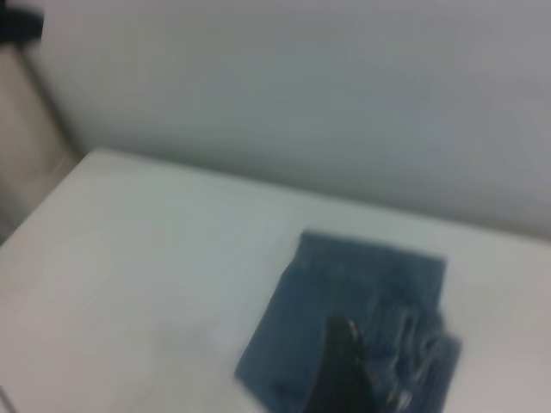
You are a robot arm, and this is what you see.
**Question:** Report the depth value at the surface at (298, 172).
a) 48.6 centimetres
b) 11.3 centimetres
c) 100.5 centimetres
d) 23.5 centimetres
**Answer:** c

**Question:** From this vantage point, how far off is the surface at (502, 72)?
a) 37.5 centimetres
b) 67.1 centimetres
c) 120.1 centimetres
**Answer:** b

**Question:** distance from camera to the surface at (321, 15)?
a) 34.4 centimetres
b) 16.5 centimetres
c) 71.4 centimetres
d) 148.3 centimetres
**Answer:** c

**Question:** Which is farther away in this picture, the surface at (412, 349) or the surface at (57, 95)?
a) the surface at (412, 349)
b) the surface at (57, 95)
**Answer:** b

**Question:** Tell me how far into the scene the surface at (202, 365) sits, measured from the camera.
a) 75.7 centimetres
b) 199.8 centimetres
c) 46.6 centimetres
d) 123.0 centimetres
**Answer:** a

**Question:** What depth does the camera see the surface at (55, 246) at?
a) 98.6 centimetres
b) 49.5 centimetres
**Answer:** a

